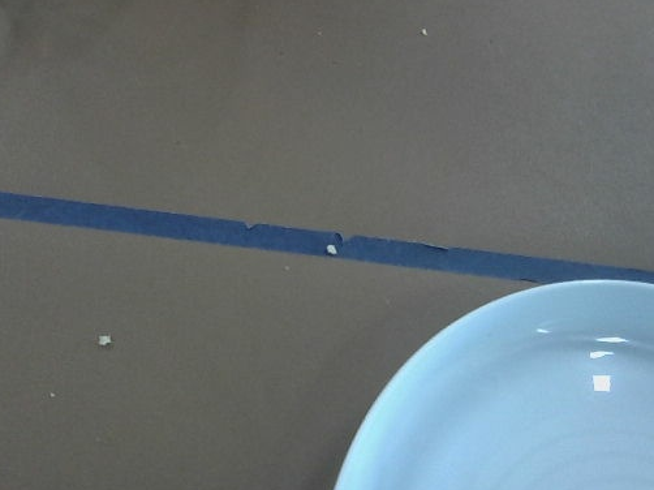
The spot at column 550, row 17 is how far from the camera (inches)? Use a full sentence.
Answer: The picture puts the spot at column 550, row 17 at a depth of 12.0 inches.
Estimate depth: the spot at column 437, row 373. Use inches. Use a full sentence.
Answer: In this image, the depth of the spot at column 437, row 373 is roughly 7.4 inches.
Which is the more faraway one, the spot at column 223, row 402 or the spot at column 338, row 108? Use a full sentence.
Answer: Between the spot at column 223, row 402 and the spot at column 338, row 108, the more distant from the lens is the spot at column 338, row 108.
